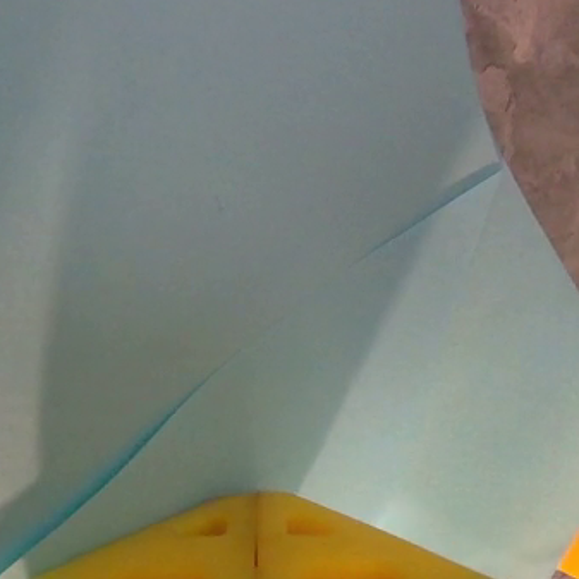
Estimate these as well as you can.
**Question:** Relative to the gripper, how far over to the left or right is the paper at (x=38, y=134)?
**Answer:** left: 2.1 cm

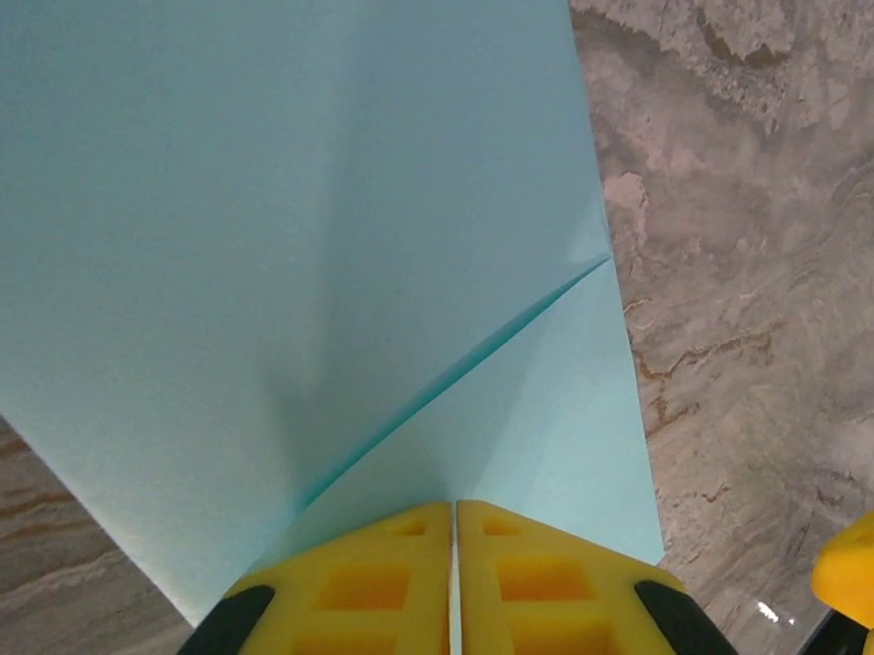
**Question:** Relative to the gripper, how far over to the left or right is the paper at (x=280, y=210)?
**Answer:** left: 2.3 cm

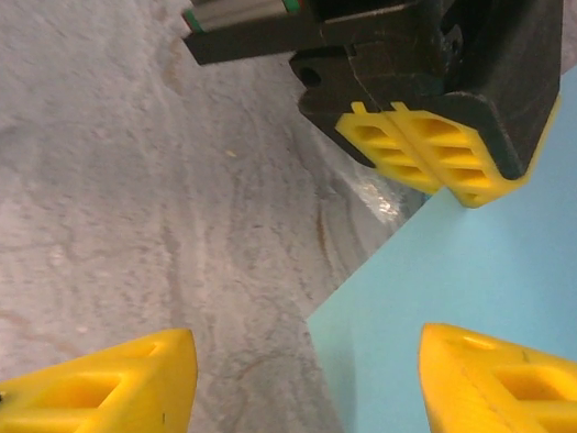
**Question:** Relative to the gripper, how far over to the left or right is the blue paper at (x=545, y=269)?
**Answer:** right: 9.1 cm

